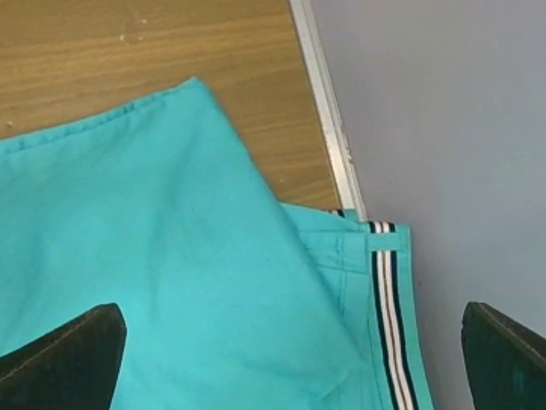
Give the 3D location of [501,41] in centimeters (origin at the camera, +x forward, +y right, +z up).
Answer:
(32.3, 12.6, 9.0)

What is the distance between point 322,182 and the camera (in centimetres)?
44.7

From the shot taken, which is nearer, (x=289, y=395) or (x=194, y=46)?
(x=289, y=395)

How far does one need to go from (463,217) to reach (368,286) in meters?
0.080

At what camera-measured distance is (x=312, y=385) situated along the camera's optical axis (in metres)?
0.377

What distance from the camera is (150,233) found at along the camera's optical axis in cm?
38.0

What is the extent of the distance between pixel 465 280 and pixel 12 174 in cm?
28.8

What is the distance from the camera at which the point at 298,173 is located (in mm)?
443

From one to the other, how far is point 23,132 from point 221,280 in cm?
15.7

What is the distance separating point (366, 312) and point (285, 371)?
2.78 inches

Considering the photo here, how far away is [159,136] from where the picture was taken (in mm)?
396

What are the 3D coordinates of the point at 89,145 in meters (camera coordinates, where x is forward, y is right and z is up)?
(0.372, -0.111, 0.035)

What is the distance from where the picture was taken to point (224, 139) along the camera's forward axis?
41.2cm

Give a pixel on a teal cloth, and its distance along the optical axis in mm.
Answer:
(167, 312), 374 mm

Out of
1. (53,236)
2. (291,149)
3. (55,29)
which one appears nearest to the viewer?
(53,236)

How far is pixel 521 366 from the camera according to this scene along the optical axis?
102mm

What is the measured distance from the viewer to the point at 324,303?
0.387 m

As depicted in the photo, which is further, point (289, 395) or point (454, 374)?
point (454, 374)
